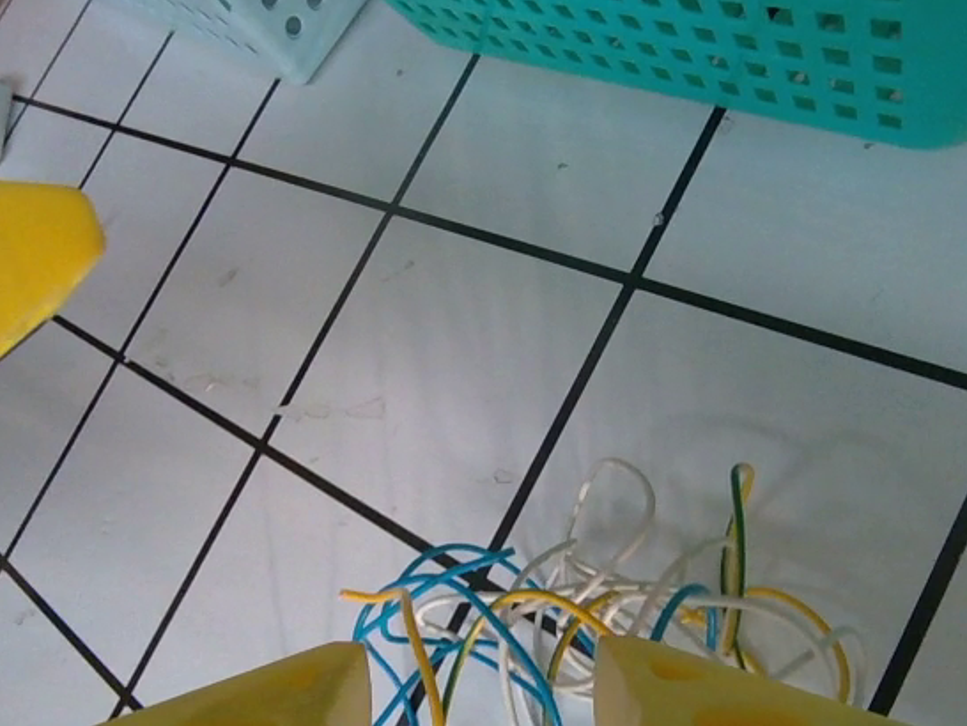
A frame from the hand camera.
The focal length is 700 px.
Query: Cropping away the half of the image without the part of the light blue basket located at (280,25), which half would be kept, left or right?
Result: left
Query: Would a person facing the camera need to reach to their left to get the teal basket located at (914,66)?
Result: yes
